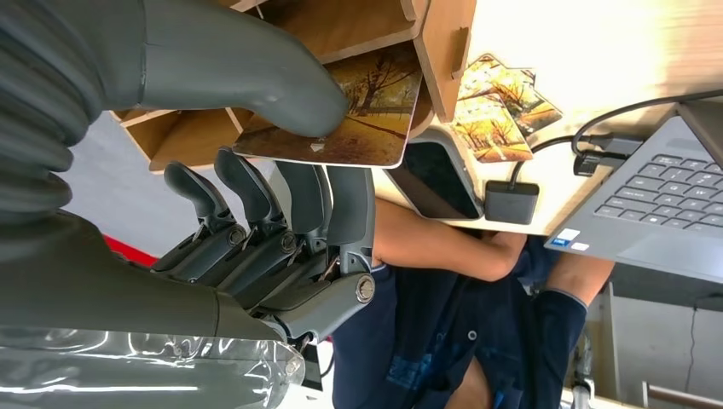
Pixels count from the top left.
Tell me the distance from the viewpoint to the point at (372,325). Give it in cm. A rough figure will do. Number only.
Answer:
49
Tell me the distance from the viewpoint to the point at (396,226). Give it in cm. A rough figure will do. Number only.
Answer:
44
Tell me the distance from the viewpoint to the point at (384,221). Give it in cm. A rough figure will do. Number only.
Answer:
44
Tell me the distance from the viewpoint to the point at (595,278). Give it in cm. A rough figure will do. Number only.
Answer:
56
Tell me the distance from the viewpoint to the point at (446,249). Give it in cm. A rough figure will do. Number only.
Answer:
46
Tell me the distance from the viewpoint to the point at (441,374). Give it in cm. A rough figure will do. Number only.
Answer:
48
